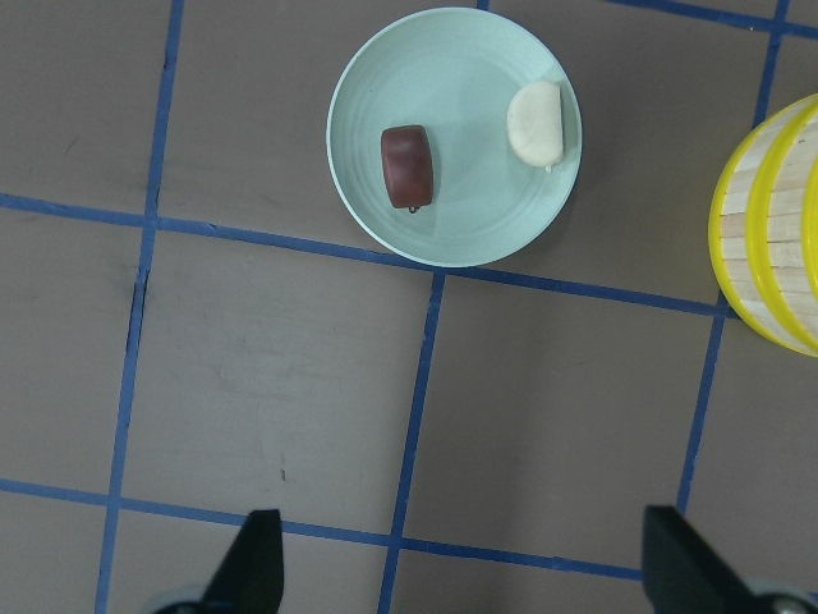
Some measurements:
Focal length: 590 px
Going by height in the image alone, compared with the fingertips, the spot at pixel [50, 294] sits higher.
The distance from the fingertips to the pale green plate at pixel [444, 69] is 40.7 cm.
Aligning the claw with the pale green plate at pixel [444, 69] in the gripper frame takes 1.3 cm to the right and 21.7 cm up.
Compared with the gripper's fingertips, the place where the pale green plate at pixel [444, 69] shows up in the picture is higher.
